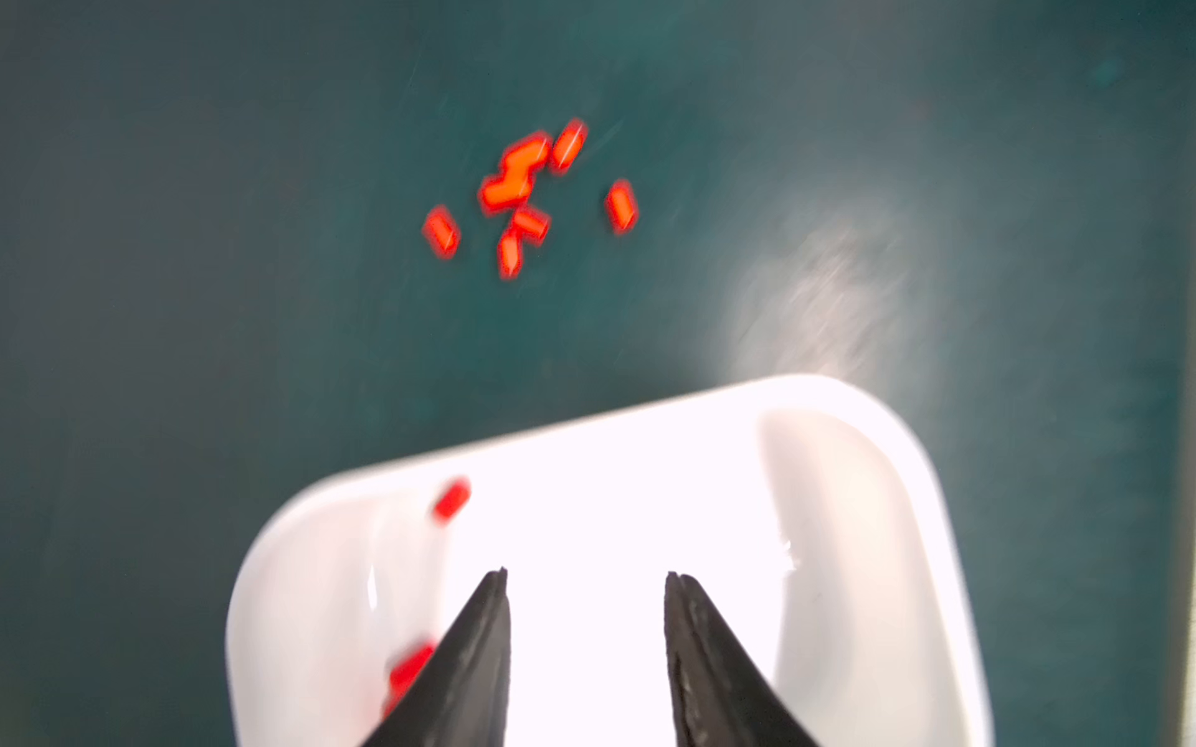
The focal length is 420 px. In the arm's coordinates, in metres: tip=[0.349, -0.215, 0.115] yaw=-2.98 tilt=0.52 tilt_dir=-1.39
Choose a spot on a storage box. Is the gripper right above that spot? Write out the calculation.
Storage box: pixel (841, 465)
Where the gripper would land: (595, 491)
Error right in the image ≈ 0.106 m
Error up in the image ≈ 0.013 m
Image right, in the arm's axes = (cos(yaw), sin(yaw)) = (cos(-2.98), sin(-2.98)) = (-0.987, -0.161)
Image up, in the arm's axes = (-sin(yaw), cos(yaw)) = (0.161, -0.987)
Move = error right × image right + error up × image up = 0.106 × (-0.987, -0.161) + 0.013 × (0.161, -0.987) = (-0.103, -0.030) m
New position = tip + move = (0.349, -0.215) + (-0.103, -0.030) = (0.246, -0.245) m
Distance to move = √((-0.103)² + (-0.030)²) = 0.107 m
Lined up (within 0.02 m)? 0.107 ≥ 0.02, so no
